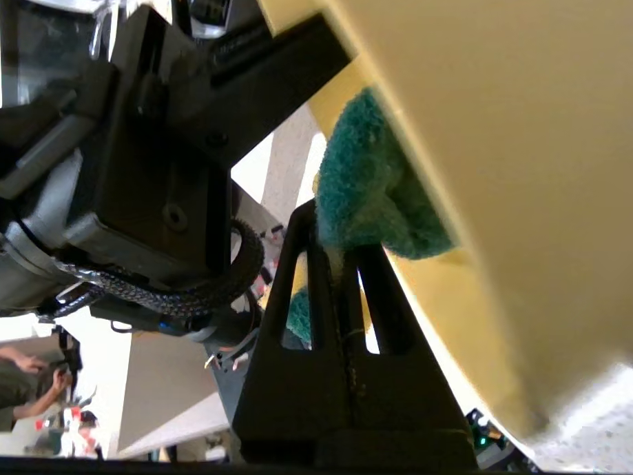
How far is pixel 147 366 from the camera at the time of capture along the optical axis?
6.206ft

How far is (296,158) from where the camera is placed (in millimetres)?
527

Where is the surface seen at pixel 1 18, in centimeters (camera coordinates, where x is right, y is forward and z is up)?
(-70.2, 93.0, 48.8)

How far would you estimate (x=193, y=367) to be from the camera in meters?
1.99

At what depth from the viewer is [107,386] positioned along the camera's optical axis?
1444 millimetres

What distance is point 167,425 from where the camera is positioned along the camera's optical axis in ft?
5.50

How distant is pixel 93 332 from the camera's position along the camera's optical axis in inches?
59.49

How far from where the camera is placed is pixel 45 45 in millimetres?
1003

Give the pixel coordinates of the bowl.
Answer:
(532, 159)

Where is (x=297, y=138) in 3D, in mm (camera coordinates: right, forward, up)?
(-24, 527, 118)

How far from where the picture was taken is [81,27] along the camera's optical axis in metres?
1.01
